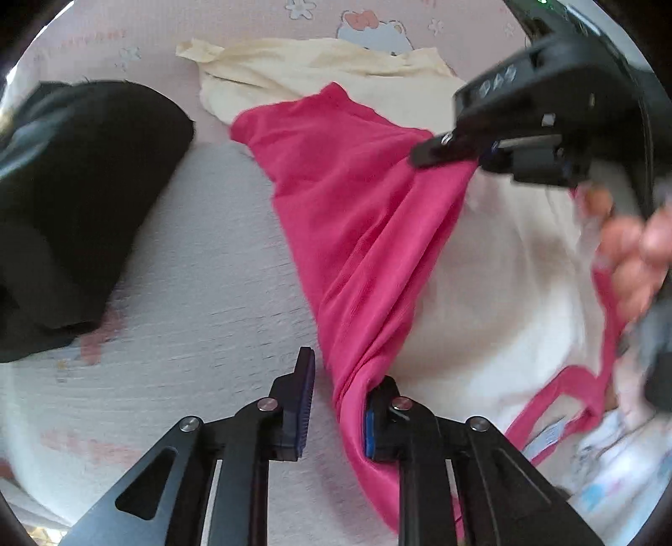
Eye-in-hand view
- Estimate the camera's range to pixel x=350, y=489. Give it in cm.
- 10.5 centimetres
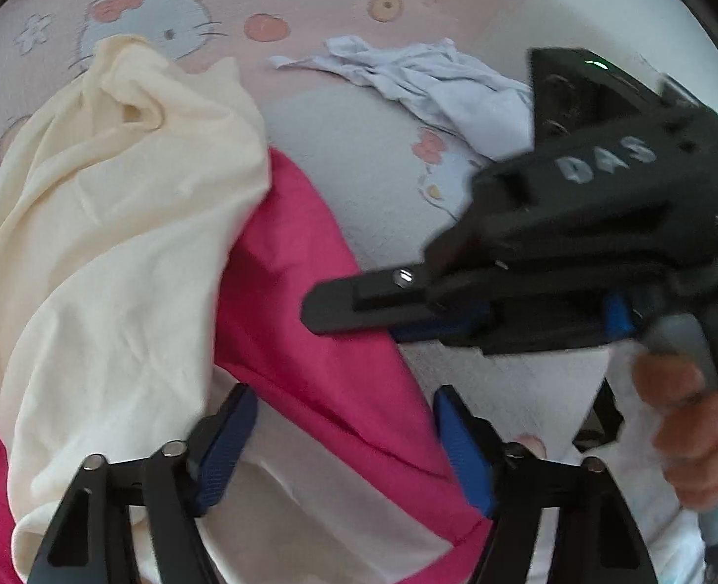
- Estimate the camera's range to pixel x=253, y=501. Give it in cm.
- 8.7 centimetres
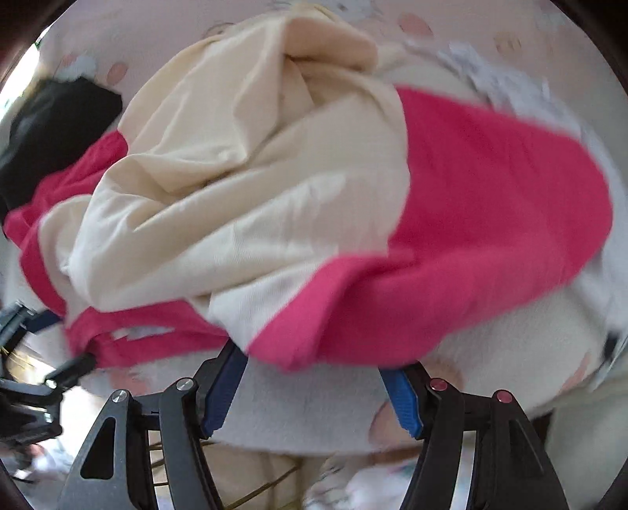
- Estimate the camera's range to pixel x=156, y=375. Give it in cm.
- 11.8 centimetres
